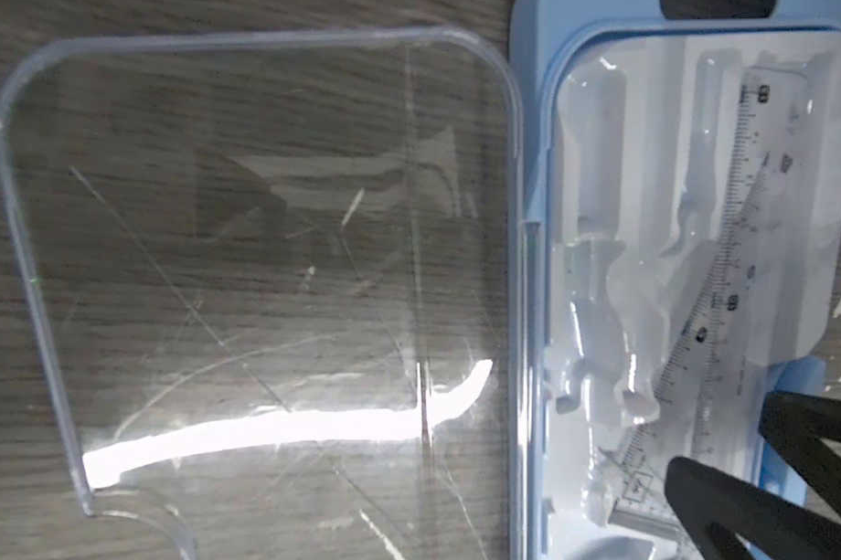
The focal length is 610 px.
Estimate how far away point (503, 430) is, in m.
0.174
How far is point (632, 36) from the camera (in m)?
0.135
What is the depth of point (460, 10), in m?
0.139
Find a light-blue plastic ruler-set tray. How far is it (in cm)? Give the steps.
Pixel: (418, 281)
Endpoints: (61, 439), (834, 263)
Apparent span = √((834 - 61)² + (439 - 263)²) = 793 px
True span ≈ 20.2 cm
Depth = focal length × true span / apparent span = 610 × 20.2 / 793 = 15.5 cm
